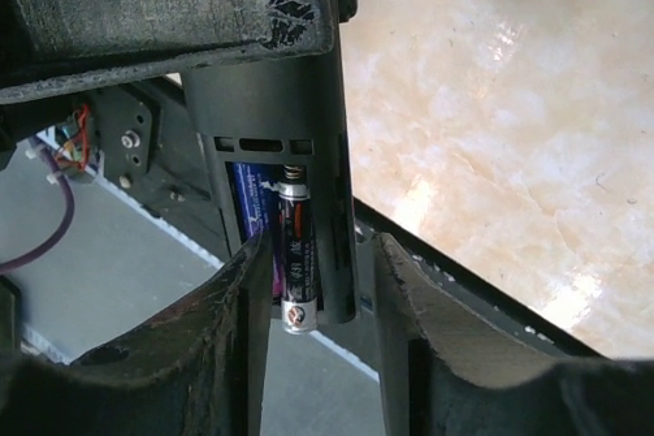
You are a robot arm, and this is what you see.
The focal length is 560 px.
how far away is the blue-purple battery from the camera in this shot
A: 140 mm
B: 676 mm
C: 1484 mm
D: 308 mm
A
The blue-purple battery sits on which side of the fingers, left or right?
A: left
B: right
A
